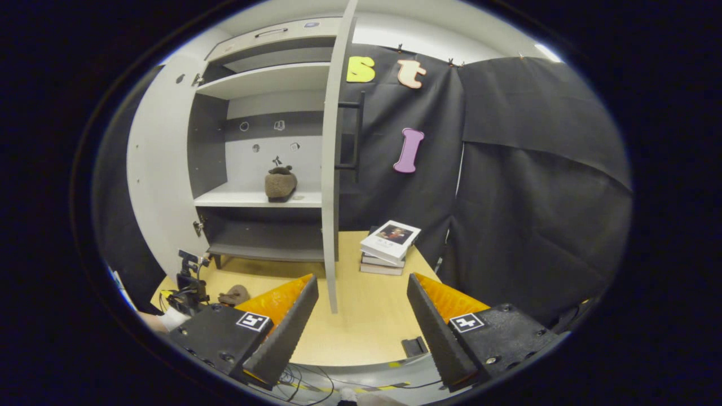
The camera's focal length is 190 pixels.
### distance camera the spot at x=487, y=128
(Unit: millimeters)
around 737 millimeters

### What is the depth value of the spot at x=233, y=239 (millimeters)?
around 560 millimeters

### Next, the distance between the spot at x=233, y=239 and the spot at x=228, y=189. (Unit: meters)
around 0.225 meters

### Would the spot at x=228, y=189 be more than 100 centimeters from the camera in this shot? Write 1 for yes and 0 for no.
0

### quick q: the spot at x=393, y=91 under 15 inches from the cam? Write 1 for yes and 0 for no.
0

